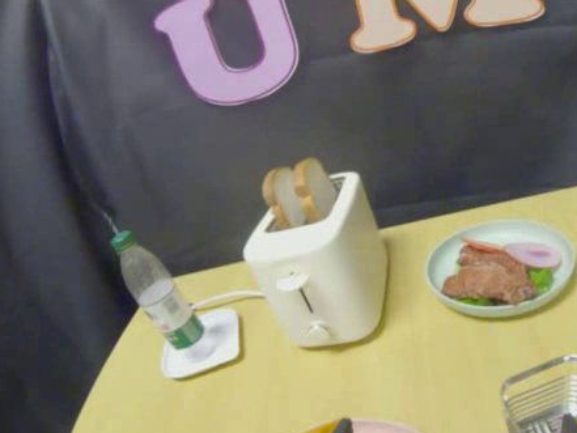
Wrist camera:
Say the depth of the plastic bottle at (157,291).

around 56.8 centimetres

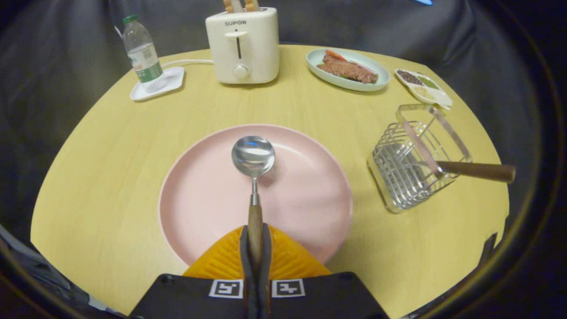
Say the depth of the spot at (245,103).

around 32.9 centimetres

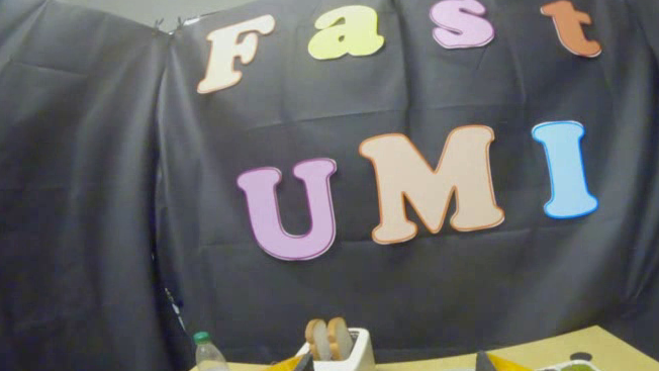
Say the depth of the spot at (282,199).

around 93.2 centimetres

